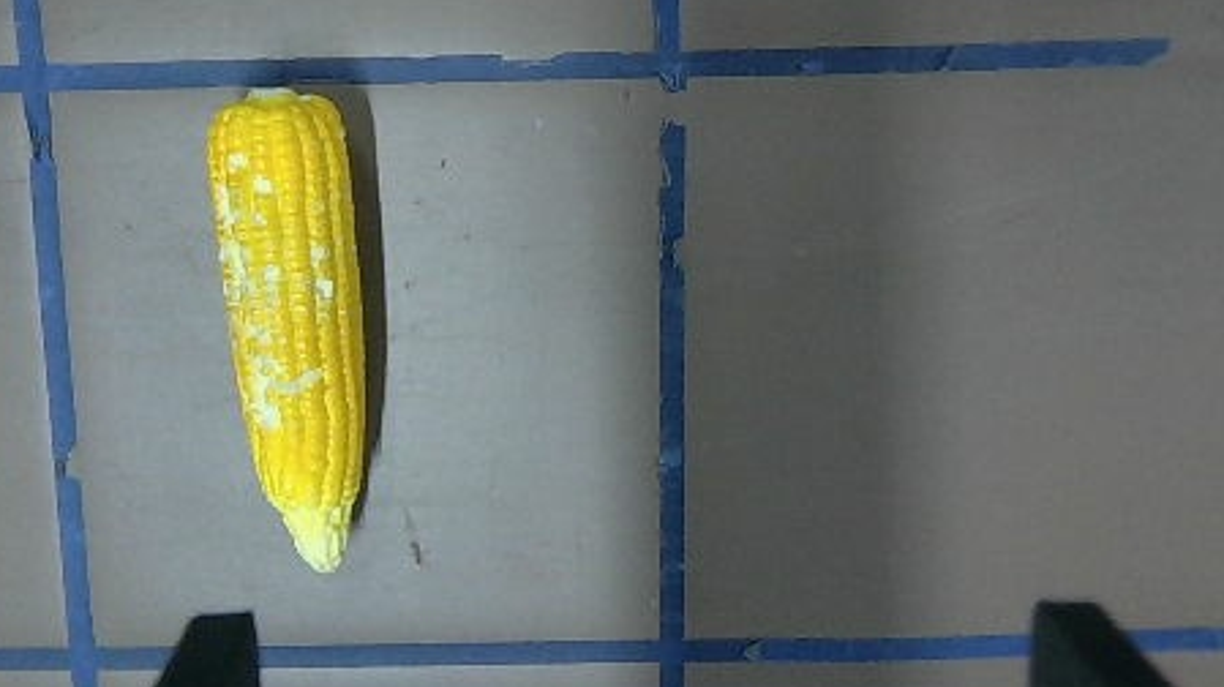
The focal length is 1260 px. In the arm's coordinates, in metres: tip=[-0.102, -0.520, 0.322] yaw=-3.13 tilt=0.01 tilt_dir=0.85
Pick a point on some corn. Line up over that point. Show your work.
Corn: at (276, 145)
Spot straight below the gripper: (583, 231)
Offset right in the image ≈ -0.105 m
Offset up in the image ≈ 0.039 m
Image right, in the arm's axes = (cos(yaw), sin(yaw)) = (cos(-3.13), sin(-3.13)) = (-1.000, -0.012)
Image up, in the arm's axes = (-sin(yaw), cos(yaw)) = (0.012, -1.000)
Move = offset right · image right + offset up · image up = -0.105 · (-1.000, -0.012) + 0.039 · (0.012, -1.000) = (0.105, -0.038) m
New position = tip + move = (-0.102, -0.520) + (0.105, -0.038) = (0.003, -0.558) m
Distance to move = √(0.105² + (-0.038)²) = 0.112 m
Lined up before the move (within 0.02 m)? 0.112 ≥ 0.02, so no
